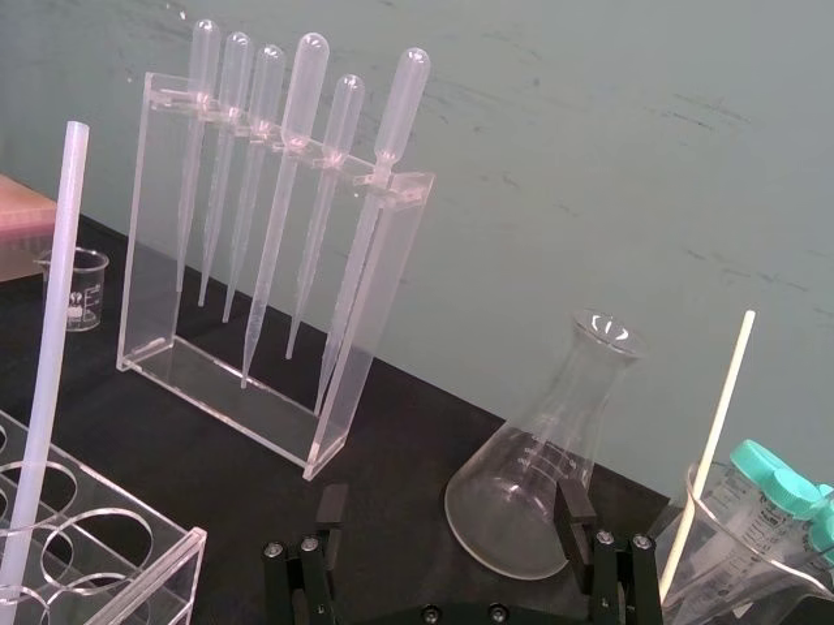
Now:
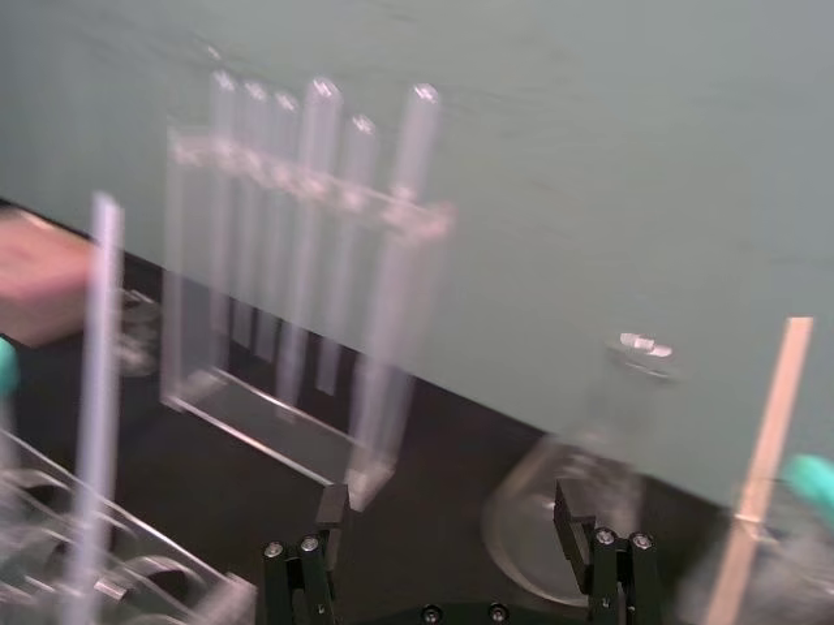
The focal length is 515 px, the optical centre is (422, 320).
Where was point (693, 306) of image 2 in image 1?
[645, 310]
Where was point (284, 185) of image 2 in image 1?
[262, 135]
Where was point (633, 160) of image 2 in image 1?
[600, 164]
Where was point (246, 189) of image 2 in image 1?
[222, 141]
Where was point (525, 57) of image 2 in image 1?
[504, 53]
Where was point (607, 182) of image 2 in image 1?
[574, 184]
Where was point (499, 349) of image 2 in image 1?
[456, 341]
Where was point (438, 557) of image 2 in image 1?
[393, 530]
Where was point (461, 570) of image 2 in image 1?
[415, 544]
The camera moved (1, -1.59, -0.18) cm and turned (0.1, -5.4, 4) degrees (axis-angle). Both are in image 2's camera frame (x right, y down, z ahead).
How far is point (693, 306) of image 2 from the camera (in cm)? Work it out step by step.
In image 1: (645, 310)
Lens distortion: small
With the camera's turn undone = (645, 310) rotated by (-0.1, 5.4, -4) degrees = (704, 292)
Shift in y = 292 - 306 = -14 px
Pixels from centre = 292 - 320 = -28 px
Depth = (focal length * move down - pixels from centre * move ahead) / shift = (515 * (-1.59) - (-28) * (-0.18)) / (-14) = (-818.85 - 5.04) / (-14) = -823.89 / (-14) = 58.8 cm
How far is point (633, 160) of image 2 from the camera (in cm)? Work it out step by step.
In image 1: (600, 164)
Lens distortion: small
With the camera's turn undone = (600, 164) rotated by (-0.1, 5.4, -4) degrees = (644, 145)
Shift in y = 145 - 160 = -15 px
Pixels from centre = 145 - 320 = -175 px
Depth = (focal length * move down - pixels from centre * move ahead) / shift = (515 * (-1.59) - (-175) * (-0.18)) / (-15) = (-818.85 - 31.5) / (-15) = -850.35 / (-15) = 56.7 cm
